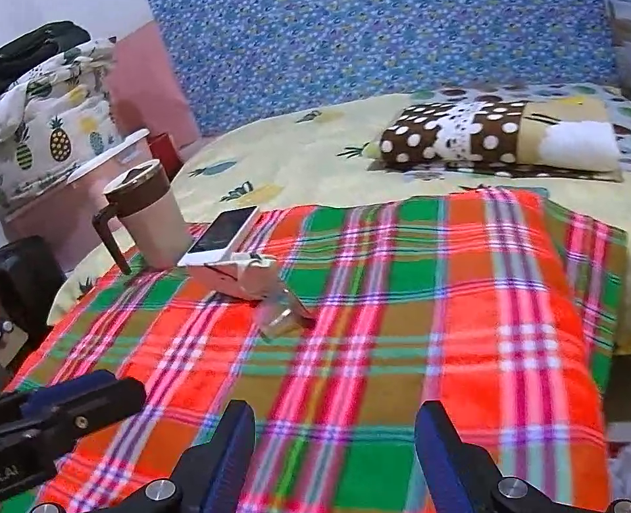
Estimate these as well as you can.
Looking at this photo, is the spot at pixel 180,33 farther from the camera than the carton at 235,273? Yes
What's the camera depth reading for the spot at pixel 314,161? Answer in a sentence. I'd say 98.7 centimeters.
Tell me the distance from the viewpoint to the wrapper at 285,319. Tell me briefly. 35.5 centimeters, roughly.
